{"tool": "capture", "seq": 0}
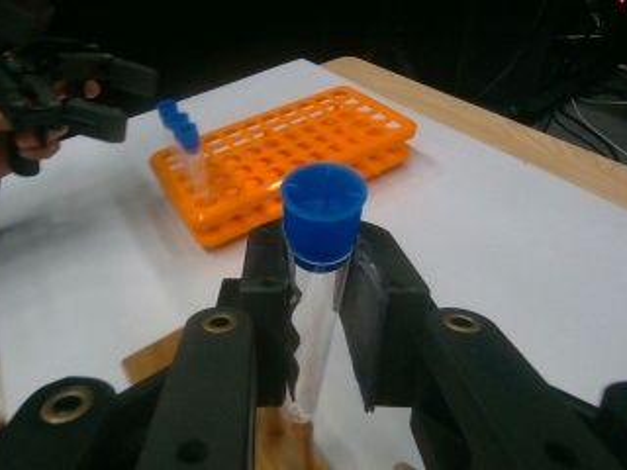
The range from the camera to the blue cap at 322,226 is 7.0 centimeters.
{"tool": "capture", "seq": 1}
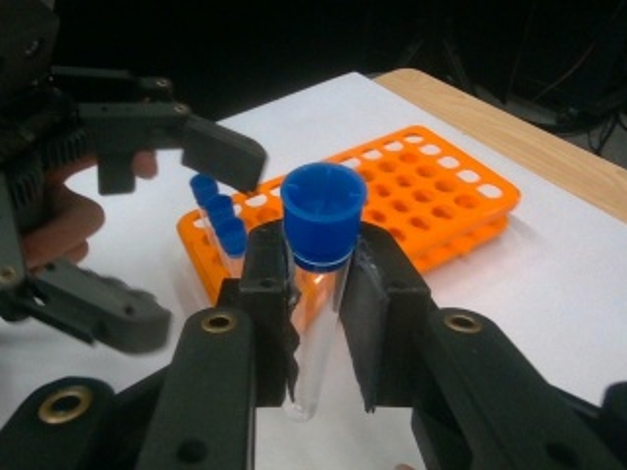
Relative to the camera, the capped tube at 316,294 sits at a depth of 8.3 centimeters.
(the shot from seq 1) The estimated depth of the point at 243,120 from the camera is 52.6 centimeters.
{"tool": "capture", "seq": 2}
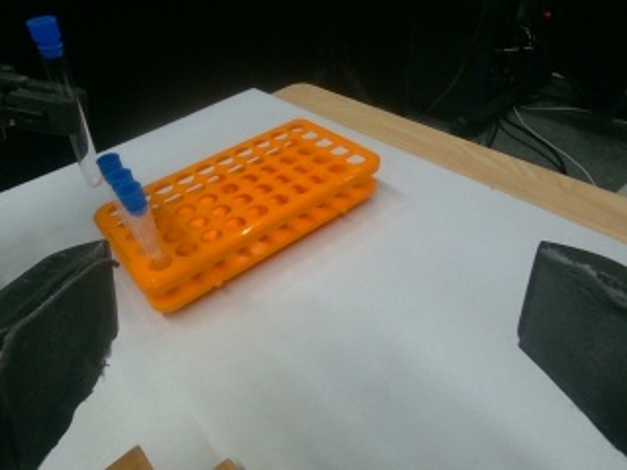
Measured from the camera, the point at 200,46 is 117.4 centimeters away.
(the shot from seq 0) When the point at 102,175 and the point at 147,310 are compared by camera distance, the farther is the point at 102,175.
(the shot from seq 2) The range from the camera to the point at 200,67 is 119.5 centimeters.
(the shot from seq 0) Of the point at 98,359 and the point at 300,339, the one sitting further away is the point at 98,359.
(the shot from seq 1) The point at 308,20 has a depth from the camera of 115.8 centimeters.
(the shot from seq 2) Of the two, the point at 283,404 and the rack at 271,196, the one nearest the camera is the point at 283,404.
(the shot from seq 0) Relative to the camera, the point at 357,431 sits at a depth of 25.9 centimeters.
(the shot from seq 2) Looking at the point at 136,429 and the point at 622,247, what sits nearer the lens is the point at 136,429.
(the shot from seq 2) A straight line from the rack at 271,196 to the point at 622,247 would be 28.8 centimeters long.
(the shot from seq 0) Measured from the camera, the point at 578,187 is 41.9 centimeters away.
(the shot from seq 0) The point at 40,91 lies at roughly 28.0 centimeters from the camera.
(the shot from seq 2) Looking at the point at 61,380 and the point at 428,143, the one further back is the point at 428,143.
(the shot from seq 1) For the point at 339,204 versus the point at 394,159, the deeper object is the point at 394,159.
